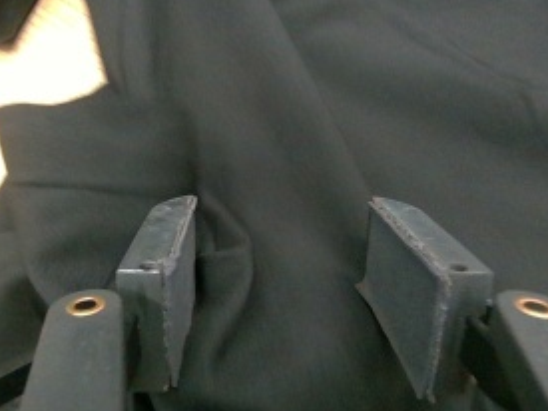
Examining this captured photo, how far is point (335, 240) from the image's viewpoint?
136 millimetres

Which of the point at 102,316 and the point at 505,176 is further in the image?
the point at 505,176

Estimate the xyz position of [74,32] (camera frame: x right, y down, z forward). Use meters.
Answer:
(-0.096, -0.083, 0.201)

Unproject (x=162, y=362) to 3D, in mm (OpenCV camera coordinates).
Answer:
(-19, 27, 74)

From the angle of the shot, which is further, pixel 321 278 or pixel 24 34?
pixel 24 34

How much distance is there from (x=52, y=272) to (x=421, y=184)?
0.123 m

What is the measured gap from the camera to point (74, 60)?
0.192m

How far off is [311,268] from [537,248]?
71 millimetres

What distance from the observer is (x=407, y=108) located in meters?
0.175

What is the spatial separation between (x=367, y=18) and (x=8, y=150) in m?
0.161

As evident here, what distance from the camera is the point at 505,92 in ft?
0.581

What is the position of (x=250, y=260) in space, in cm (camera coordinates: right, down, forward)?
(-0.7, 1.6, 12.9)

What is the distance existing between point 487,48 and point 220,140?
129 mm

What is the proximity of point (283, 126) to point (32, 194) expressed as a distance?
0.088m

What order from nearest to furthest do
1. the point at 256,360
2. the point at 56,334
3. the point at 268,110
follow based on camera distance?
the point at 56,334 → the point at 256,360 → the point at 268,110

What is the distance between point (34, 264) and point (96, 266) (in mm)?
17

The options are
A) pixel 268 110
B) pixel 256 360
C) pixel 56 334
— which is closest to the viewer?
pixel 56 334

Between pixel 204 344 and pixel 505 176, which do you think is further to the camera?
pixel 505 176

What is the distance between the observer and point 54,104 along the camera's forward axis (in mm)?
166

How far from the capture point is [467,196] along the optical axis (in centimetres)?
15.4

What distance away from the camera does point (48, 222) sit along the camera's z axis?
12.8cm

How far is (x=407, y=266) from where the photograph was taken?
8.3 centimetres

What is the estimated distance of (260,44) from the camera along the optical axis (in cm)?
16.5
